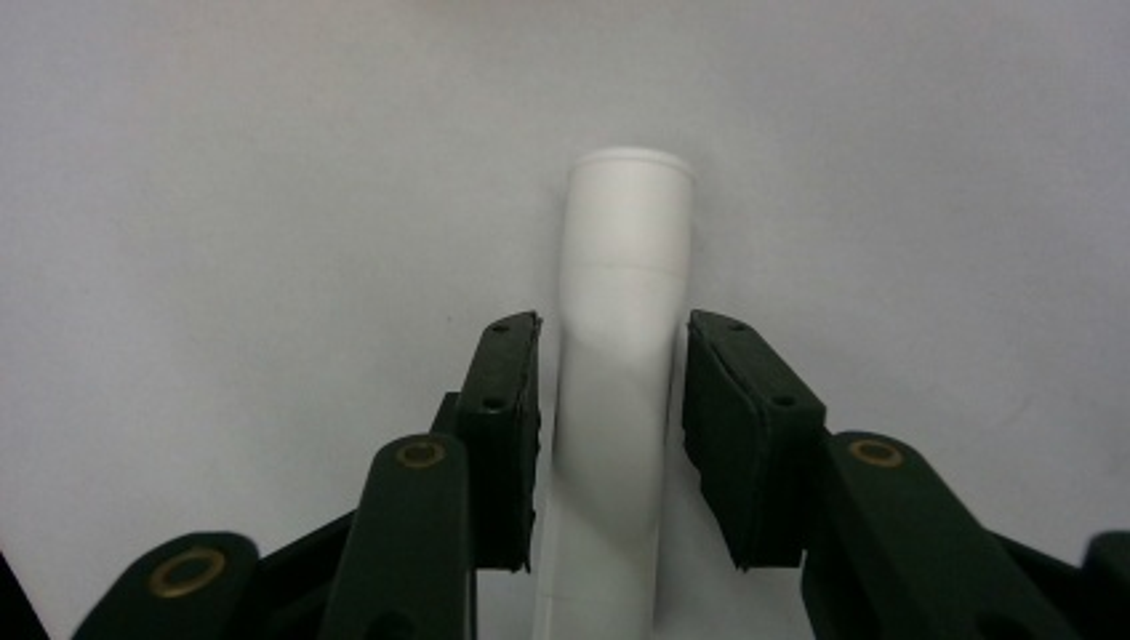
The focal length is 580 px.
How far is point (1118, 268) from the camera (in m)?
0.116
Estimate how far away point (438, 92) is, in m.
0.131
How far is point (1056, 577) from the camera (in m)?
0.057
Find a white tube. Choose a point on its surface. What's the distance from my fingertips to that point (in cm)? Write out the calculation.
Where the fingertips would meet: pixel (609, 353), depth: about 11.2 cm
White tube: pixel (619, 281), depth: about 8.8 cm
Ahead = object depth - fingertip depth = 8.8 - 11.2 = -2.4 cm
Right of the fingertips: about 0.0 cm
Down from the fingertips: about -1.2 cm
Distance = sqrt(ahead^2 + right^2 + down^2) = sqrt((-2.4)^2 + 0.0^2 + (-1.2)^2) = 2.7 cm
